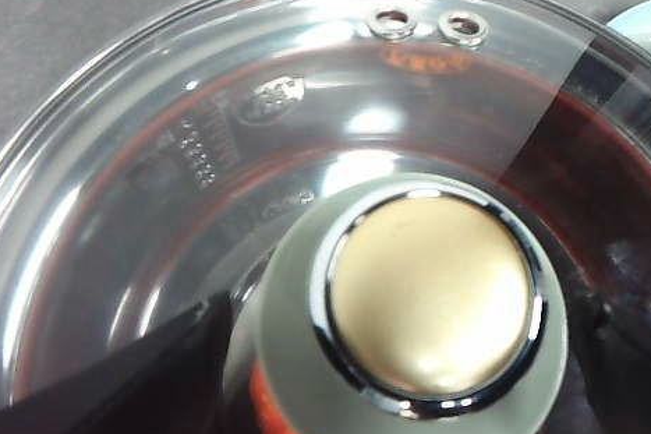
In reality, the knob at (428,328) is 3.7 centimeters wide.
